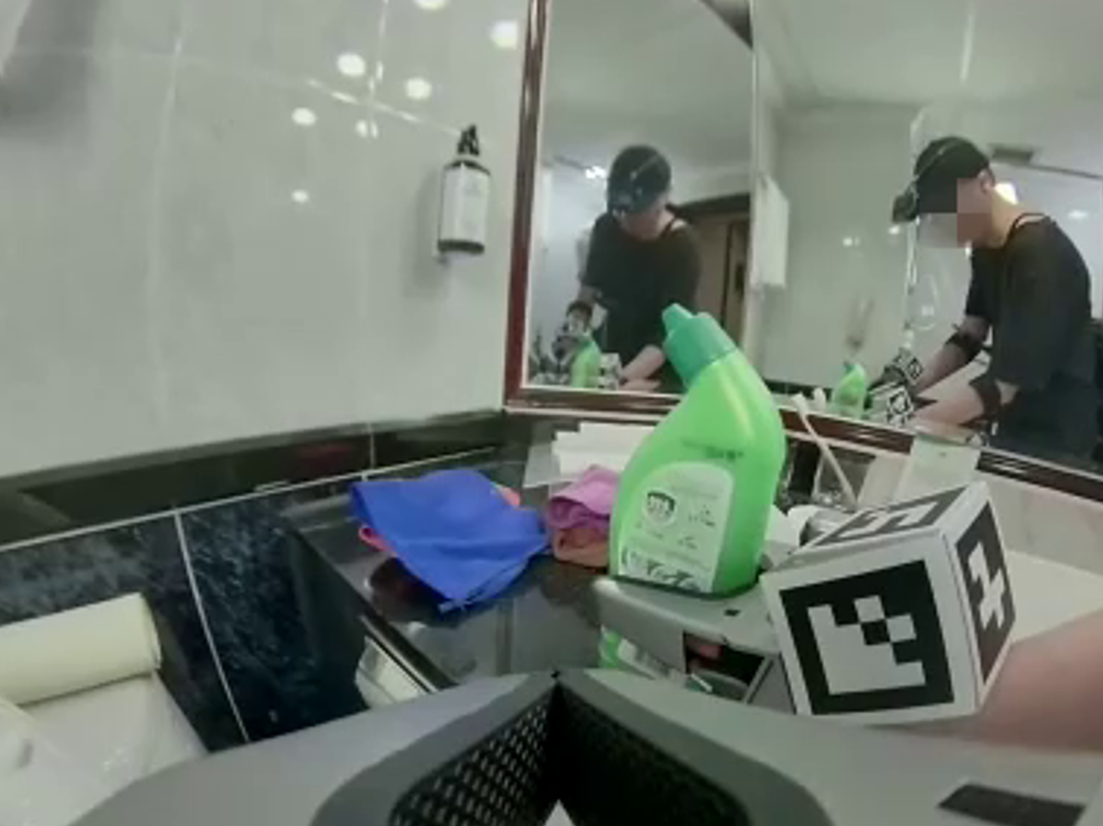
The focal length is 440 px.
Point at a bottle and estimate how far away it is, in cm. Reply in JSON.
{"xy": [698, 468], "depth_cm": 20.9}
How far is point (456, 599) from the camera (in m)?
0.332
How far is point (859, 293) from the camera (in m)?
1.560
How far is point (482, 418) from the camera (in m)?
0.676
